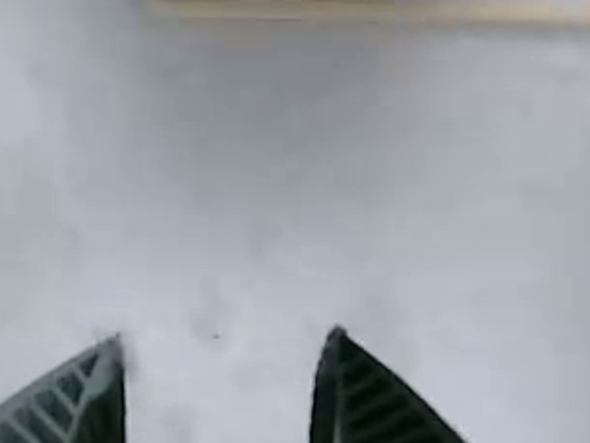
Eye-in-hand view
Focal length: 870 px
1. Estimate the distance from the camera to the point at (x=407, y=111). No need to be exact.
around 0.24 meters
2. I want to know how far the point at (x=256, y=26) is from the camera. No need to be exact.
around 0.24 meters
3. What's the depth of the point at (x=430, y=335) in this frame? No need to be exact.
around 0.25 meters
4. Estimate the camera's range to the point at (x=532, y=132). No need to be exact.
around 0.24 meters
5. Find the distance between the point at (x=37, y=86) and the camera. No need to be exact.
around 0.25 meters
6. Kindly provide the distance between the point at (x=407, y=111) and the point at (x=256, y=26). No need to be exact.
around 0.05 meters
